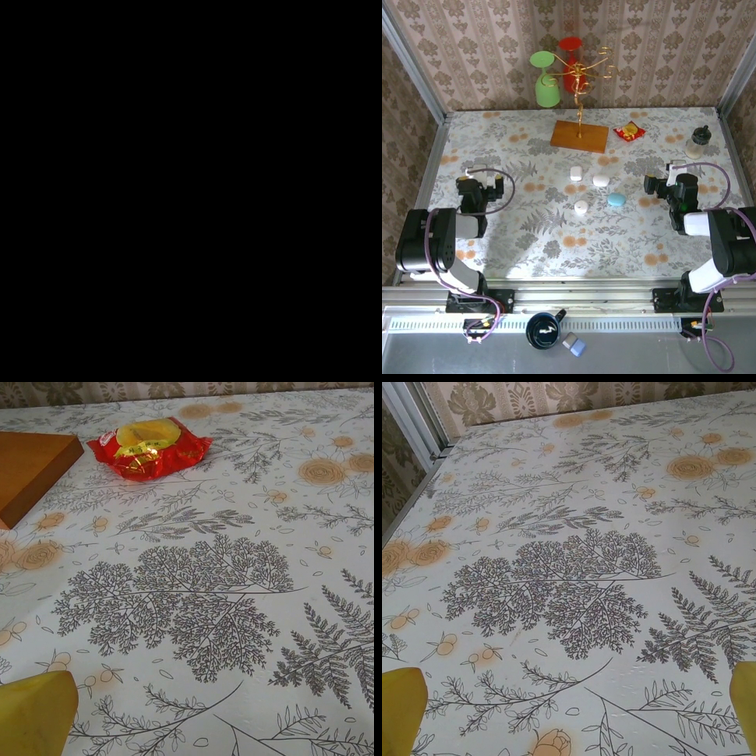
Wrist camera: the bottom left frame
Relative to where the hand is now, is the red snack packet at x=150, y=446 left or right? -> left
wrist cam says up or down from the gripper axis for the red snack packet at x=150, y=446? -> up
